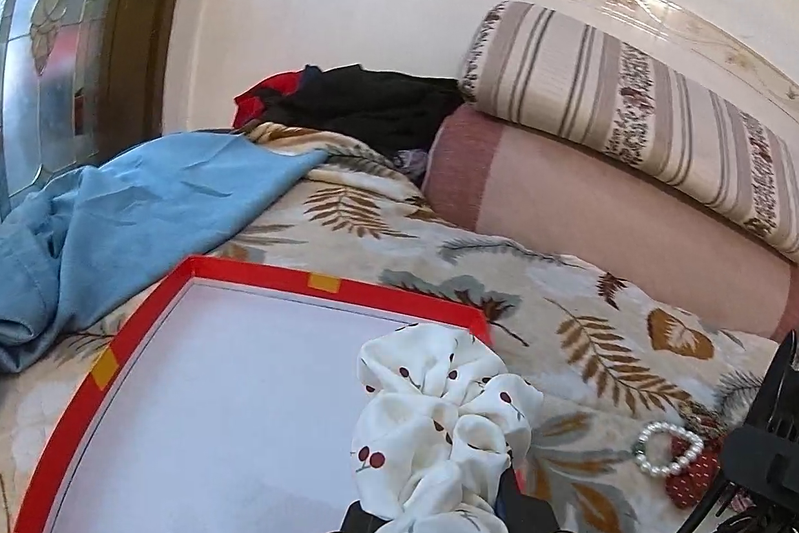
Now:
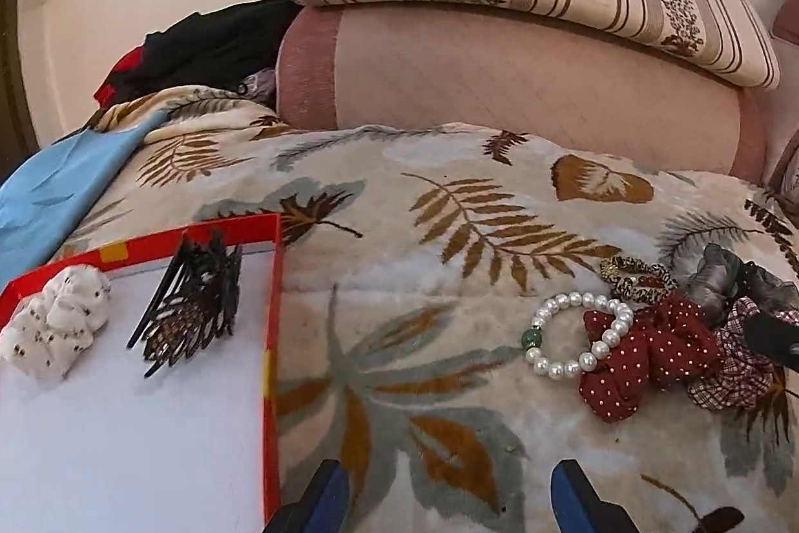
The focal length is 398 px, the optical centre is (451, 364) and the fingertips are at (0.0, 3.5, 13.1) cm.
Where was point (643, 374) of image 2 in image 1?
[707, 481]
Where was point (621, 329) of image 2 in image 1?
[697, 451]
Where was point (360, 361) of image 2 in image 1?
[539, 440]
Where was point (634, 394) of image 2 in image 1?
[700, 493]
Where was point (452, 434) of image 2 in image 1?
[597, 499]
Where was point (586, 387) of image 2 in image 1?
[670, 484]
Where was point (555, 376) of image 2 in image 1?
[654, 474]
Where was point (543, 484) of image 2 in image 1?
out of view
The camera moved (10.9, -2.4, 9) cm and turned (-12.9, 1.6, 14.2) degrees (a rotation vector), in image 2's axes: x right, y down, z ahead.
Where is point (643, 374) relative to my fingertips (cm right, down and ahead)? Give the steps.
Match in image 1: (707, 481)
Lens distortion: too large to triangulate
Depth ≈ 18.5 cm
Right of the camera ≈ 9.7 cm
Down from the camera ≈ 0.5 cm
Offset = (right, down, depth) − fingertips = (9.7, 0.5, 18.5) − (0.0, 3.5, 13.1) = (9.7, -3.0, 5.4) cm
Would the fingertips close on that exact spot? no
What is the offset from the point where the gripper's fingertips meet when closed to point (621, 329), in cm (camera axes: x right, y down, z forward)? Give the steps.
Match in image 1: (697, 451)
Lens distortion: too large to triangulate
Depth ≈ 20.1 cm
Right of the camera ≈ 9.2 cm
Down from the camera ≈ -1.9 cm
Offset = (right, down, depth) − fingertips = (9.2, -1.9, 20.1) − (0.0, 3.5, 13.1) = (9.2, -5.4, 7.0) cm
Would the fingertips close on that exact spot? no
